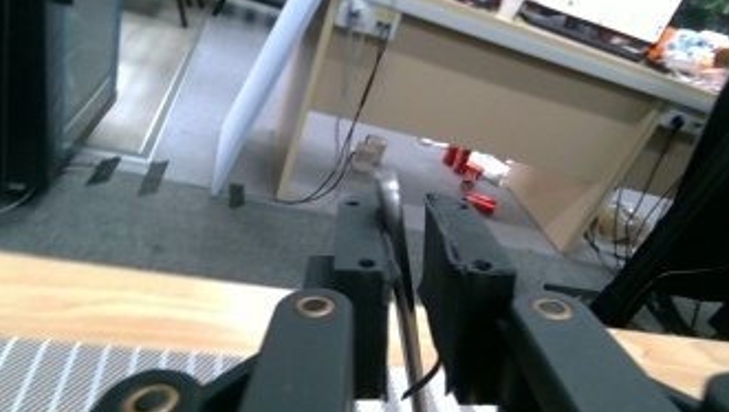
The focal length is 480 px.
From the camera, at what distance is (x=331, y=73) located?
1.379 metres

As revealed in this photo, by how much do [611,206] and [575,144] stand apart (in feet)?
2.151

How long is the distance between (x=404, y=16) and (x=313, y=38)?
27.3 centimetres

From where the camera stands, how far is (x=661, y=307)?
59.96 inches

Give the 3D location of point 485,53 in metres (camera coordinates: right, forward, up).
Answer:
(0.359, 1.421, 0.451)

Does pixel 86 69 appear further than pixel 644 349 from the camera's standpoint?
Yes

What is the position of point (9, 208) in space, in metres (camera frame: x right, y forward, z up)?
(-0.869, 1.154, -0.005)

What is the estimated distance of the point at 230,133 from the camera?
1580 millimetres

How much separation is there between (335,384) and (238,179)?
5.358 feet

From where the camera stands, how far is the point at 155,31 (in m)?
2.600

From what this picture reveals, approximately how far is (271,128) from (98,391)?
1.911 meters

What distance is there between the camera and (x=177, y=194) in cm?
144.2

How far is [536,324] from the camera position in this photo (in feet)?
0.222

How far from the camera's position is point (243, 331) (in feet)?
0.832

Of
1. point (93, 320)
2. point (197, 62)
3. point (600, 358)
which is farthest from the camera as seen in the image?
point (197, 62)

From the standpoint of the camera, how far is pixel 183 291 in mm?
264

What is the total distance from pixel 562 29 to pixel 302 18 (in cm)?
94.2

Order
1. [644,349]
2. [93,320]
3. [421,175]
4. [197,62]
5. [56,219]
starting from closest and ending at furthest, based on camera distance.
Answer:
[93,320]
[644,349]
[56,219]
[421,175]
[197,62]

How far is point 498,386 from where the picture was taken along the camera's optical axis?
8.1cm

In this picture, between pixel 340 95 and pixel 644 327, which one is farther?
pixel 644 327

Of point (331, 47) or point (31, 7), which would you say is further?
point (331, 47)

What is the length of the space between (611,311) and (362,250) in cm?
167.2

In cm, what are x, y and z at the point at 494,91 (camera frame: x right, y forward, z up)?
(40.7, 150.4, 36.0)
